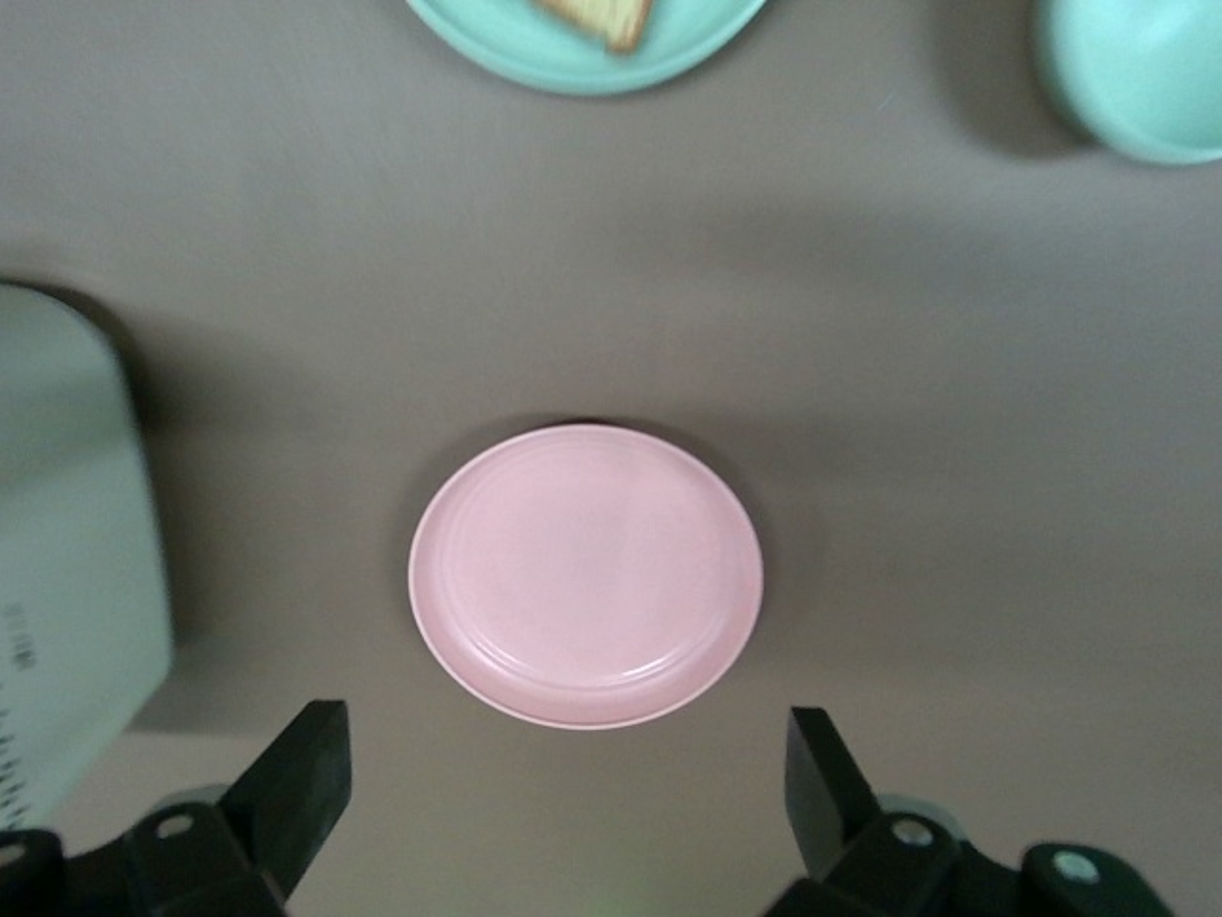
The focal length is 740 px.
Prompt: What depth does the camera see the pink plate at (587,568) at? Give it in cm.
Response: Approximately 44.0 centimetres.

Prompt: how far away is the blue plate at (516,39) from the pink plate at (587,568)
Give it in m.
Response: Approximately 0.276 metres.

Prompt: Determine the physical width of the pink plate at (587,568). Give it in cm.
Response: Approximately 20.2 centimetres.

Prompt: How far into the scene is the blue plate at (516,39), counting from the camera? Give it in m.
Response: Approximately 0.324 metres.

